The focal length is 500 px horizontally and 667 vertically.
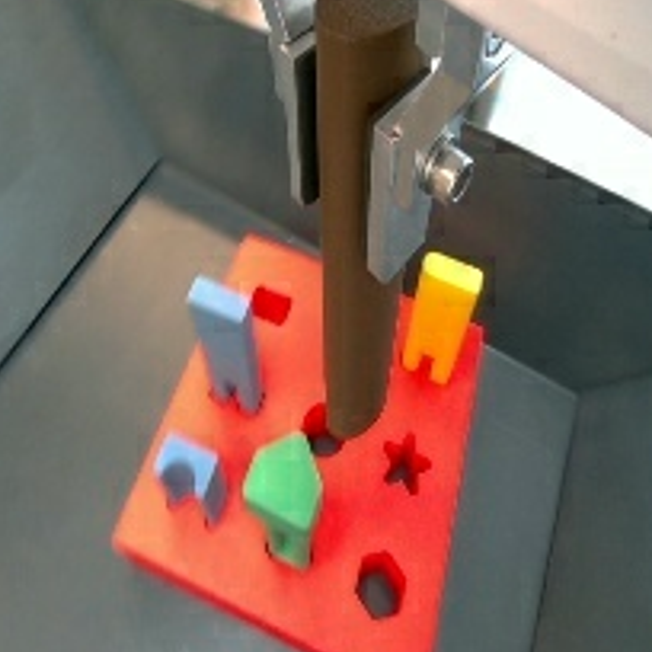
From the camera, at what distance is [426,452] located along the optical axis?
39.2 cm

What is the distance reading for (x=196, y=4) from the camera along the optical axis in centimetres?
44.7

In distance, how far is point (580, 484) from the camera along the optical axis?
420 millimetres

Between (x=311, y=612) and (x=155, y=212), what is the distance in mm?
364

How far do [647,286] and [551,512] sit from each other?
16.1 centimetres

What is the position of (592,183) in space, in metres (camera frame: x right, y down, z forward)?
(0.201, -0.081, 0.369)

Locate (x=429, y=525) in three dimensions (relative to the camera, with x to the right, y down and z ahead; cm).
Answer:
(7.7, 11.0, 36.9)

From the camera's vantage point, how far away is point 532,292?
43.3cm

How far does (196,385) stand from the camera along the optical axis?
41.1cm

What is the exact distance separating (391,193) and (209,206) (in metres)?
0.458

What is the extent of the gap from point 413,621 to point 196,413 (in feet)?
0.655

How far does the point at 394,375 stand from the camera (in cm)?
41.8

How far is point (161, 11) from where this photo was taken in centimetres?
46.5

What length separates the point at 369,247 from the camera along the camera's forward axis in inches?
5.80

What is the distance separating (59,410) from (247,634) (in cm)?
22.8

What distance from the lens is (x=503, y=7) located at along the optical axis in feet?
0.234

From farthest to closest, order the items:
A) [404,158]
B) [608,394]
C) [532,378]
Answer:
[532,378]
[608,394]
[404,158]

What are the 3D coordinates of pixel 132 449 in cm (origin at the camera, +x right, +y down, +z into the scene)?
(-16.9, 8.1, 44.0)

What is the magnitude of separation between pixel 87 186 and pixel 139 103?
0.090m

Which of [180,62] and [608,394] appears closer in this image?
[608,394]

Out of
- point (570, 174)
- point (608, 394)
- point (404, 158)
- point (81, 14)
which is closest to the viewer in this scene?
point (404, 158)

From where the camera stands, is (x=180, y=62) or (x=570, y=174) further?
(x=180, y=62)

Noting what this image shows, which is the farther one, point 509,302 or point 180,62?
point 180,62
